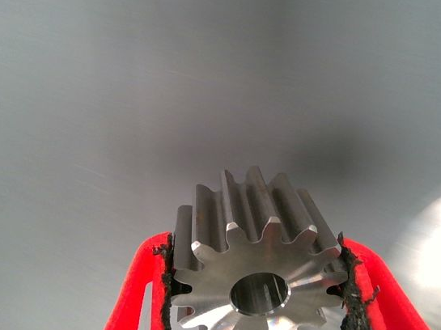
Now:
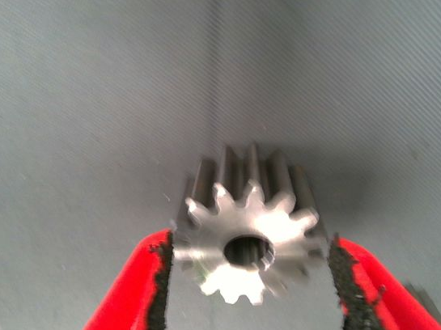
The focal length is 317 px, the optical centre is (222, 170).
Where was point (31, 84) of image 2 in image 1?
out of view
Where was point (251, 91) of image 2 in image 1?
[146, 110]
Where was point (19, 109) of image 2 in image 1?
out of view
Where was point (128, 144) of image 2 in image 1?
[56, 149]
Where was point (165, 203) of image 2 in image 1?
[91, 197]
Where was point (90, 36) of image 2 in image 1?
[19, 67]
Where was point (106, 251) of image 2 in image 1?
[47, 237]
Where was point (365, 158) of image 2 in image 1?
[245, 162]
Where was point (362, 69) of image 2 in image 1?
[230, 94]
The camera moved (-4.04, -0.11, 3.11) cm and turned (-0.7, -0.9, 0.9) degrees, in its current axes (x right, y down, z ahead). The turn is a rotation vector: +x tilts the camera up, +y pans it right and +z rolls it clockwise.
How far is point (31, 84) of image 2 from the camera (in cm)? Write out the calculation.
Match in image 1: out of view, so can't triangulate
Estimated depth: about 10.5 cm
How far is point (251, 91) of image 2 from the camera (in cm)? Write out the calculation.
Match in image 1: (146, 110)
Lens distortion: small
Corrected for the turn = (146, 110) rotated by (0.7, 0.9, -0.9) degrees = (150, 107)
Shift in x = 150 - 251 = -101 px
Pixels from centre = 150 - 222 = -72 px
Depth = (focal length * move right - pixels from centre * move ahead) / shift = (317 * (-4.04) - (-72) * 3.11) / (-101) = (-1280.68 - (-223.92)) / (-101) = -1056.76 / (-101) = 10.5 cm
